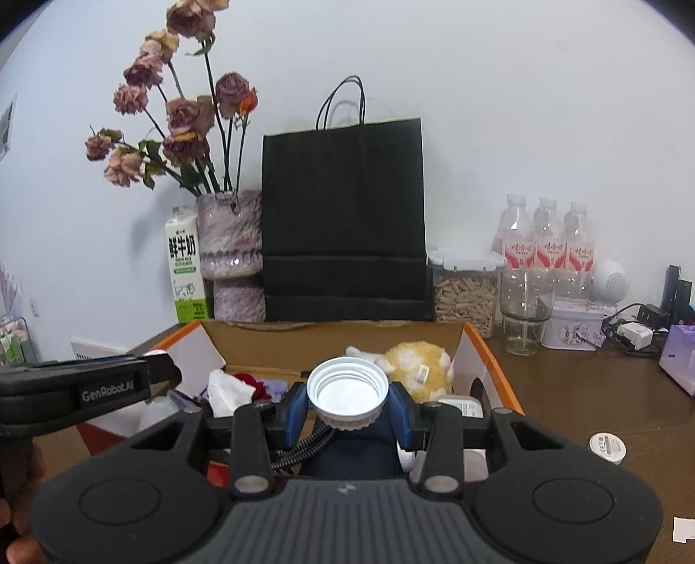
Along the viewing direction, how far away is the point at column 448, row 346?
35.9 cm
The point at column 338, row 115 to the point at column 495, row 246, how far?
37.2 cm
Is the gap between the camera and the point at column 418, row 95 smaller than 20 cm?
no
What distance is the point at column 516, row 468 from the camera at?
5.6 cm
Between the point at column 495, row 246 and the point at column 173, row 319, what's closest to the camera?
the point at column 495, row 246
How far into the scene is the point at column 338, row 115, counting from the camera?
51.5 cm
